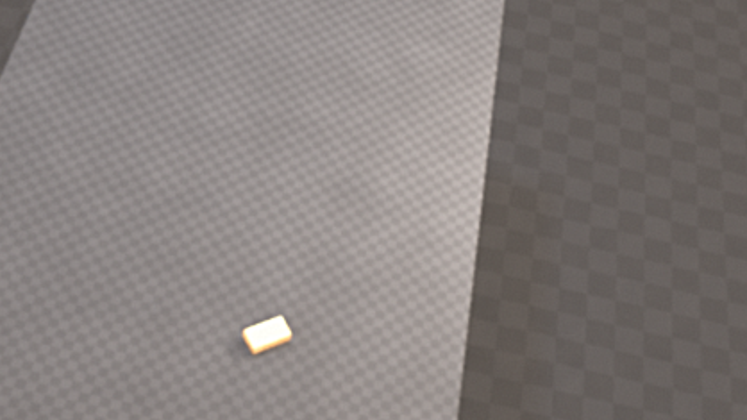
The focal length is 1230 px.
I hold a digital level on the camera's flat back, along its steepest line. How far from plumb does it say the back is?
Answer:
53°.
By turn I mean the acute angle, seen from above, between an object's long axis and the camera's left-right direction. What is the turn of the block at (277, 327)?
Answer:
29°.
